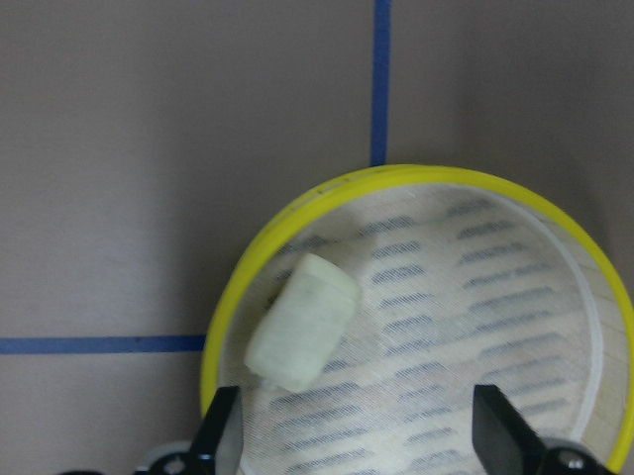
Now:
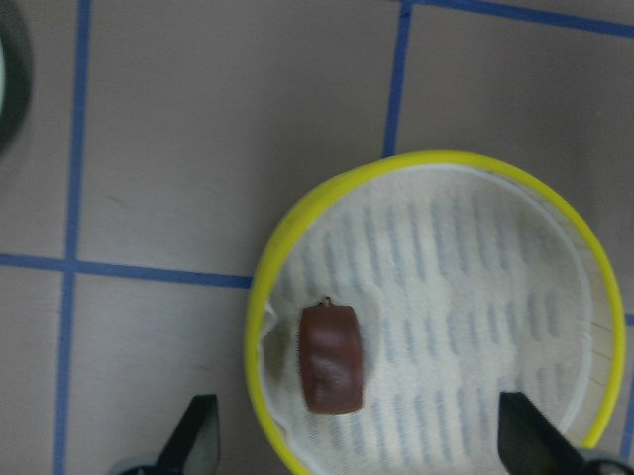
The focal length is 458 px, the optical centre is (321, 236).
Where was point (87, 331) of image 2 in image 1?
[2, 425]
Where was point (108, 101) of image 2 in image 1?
out of view
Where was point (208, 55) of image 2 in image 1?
[113, 43]
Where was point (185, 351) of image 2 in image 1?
[134, 438]
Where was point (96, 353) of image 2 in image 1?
[18, 452]
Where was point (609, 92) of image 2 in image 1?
out of view
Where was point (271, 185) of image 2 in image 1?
[221, 212]
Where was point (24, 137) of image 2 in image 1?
out of view
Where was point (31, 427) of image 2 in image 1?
out of view
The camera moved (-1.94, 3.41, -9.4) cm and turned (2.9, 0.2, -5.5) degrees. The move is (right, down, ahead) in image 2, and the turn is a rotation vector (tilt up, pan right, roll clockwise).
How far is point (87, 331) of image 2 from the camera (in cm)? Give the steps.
Same point in image 1: (2, 425)
Lens distortion: small
Without the rotation = (2, 425) rotated by (-2.9, -0.2, 5.5) degrees = (-25, 421)
Shift in x = -25 − 87 = -112 px
Pixels from centre = -25 − 321 = -346 px
Depth = (focal length × move right − pixels from centre × move ahead) ÷ shift = (458 × (-1.94) − (-346) × (-9.4)) ÷ (-112) = (-888.52 − 3252.4) ÷ (-112) = -4140.92 ÷ (-112) = 37.0 cm
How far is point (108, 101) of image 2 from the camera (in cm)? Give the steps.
Same point in image 1: out of view, so can't triangulate
Depth ≈ 34.9 cm
